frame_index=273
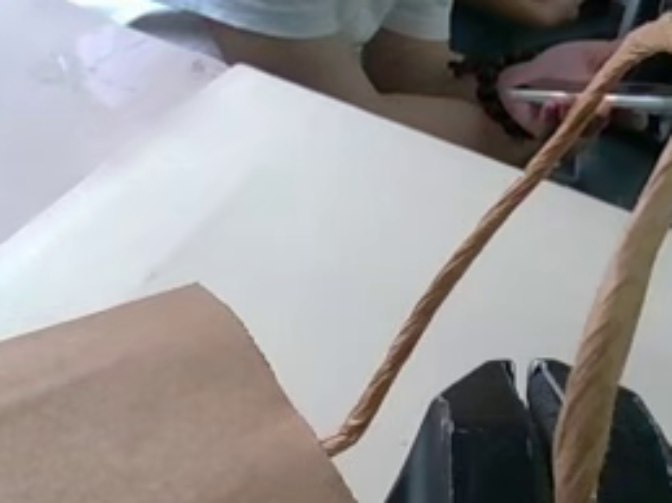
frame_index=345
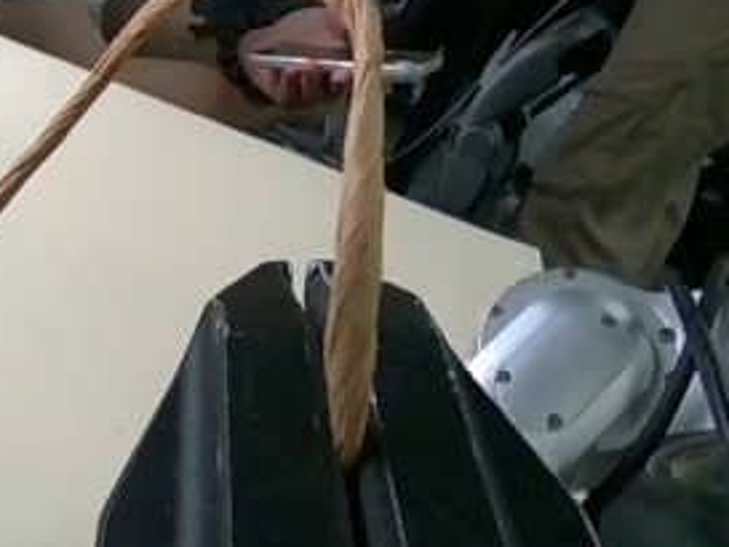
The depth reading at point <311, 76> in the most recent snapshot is 82 cm.
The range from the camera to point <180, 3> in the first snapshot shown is 78 cm.
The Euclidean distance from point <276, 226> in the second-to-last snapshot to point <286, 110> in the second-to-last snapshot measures 15 cm.
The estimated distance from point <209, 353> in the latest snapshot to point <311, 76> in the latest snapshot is 76 cm.
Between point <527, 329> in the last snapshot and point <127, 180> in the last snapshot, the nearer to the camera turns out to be point <527, 329> in the last snapshot.
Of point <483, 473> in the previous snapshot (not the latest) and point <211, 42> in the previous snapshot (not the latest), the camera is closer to point <483, 473> in the previous snapshot (not the latest).
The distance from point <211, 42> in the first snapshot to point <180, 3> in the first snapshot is 4 cm.
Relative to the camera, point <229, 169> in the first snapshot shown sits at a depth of 54 cm.
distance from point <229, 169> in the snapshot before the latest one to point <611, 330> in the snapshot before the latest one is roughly 48 cm
